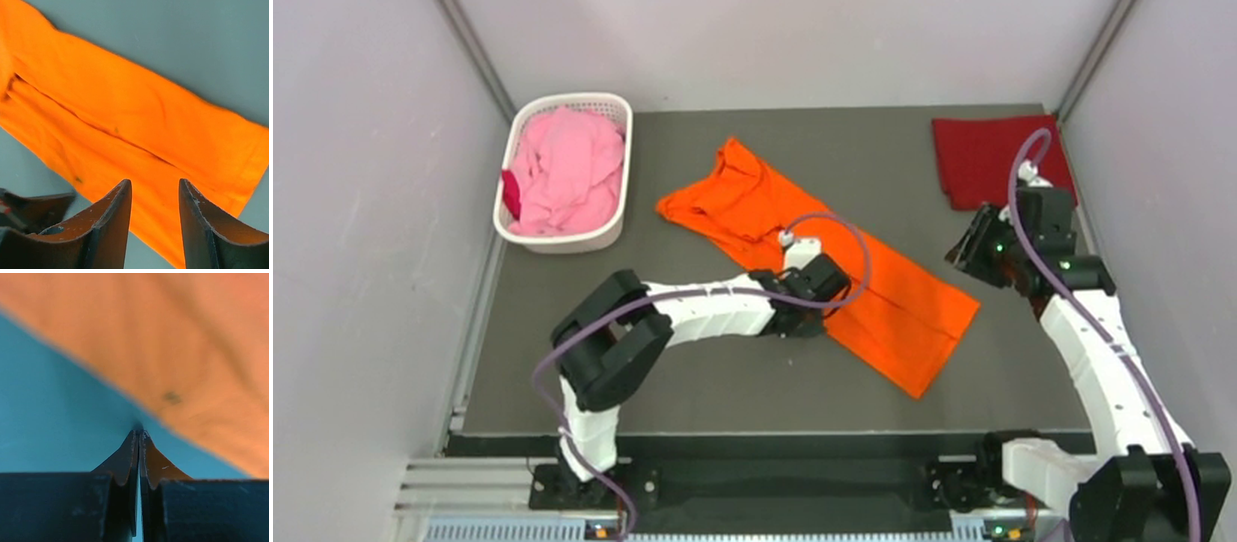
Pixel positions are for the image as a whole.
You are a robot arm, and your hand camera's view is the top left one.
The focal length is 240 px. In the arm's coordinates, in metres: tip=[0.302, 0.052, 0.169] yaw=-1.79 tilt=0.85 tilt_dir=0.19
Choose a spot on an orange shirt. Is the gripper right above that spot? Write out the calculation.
Orange shirt: at (122, 118)
Spot straight below the gripper: (208, 155)
Error right in the image ≈ -0.113 m
Error up in the image ≈ 0.042 m
Image right, in the arm's axes = (cos(yaw), sin(yaw)) = (cos(-1.79), sin(-1.79)) = (-0.217, -0.976)
Image up, in the arm's axes = (-sin(yaw), cos(yaw)) = (0.976, -0.217)
Move = error right × image right + error up × image up = -0.113 × (-0.217, -0.976) + 0.042 × (0.976, -0.217) = (0.066, 0.101) m
Target = tip + move = (0.302, 0.052) + (0.066, 0.101) = (0.368, 0.153) m
Distance to move = √(0.066² + 0.101²) = 0.121 m
Lined up (within 0.02 m)? 0.121 ≥ 0.02, so no
